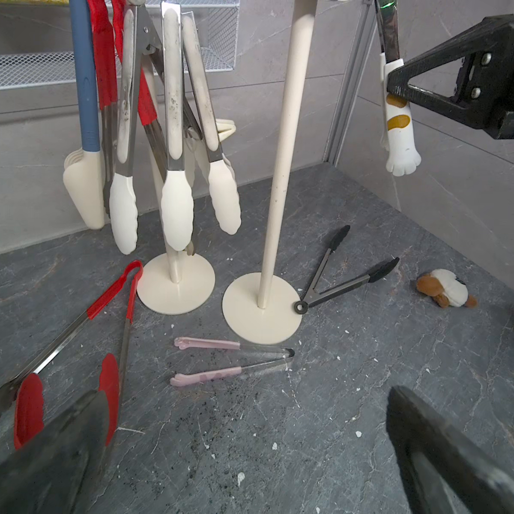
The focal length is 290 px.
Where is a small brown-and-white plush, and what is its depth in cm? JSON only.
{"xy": [440, 284], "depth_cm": 52.7}
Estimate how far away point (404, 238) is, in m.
0.665
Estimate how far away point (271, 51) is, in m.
0.636
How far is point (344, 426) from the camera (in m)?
0.382
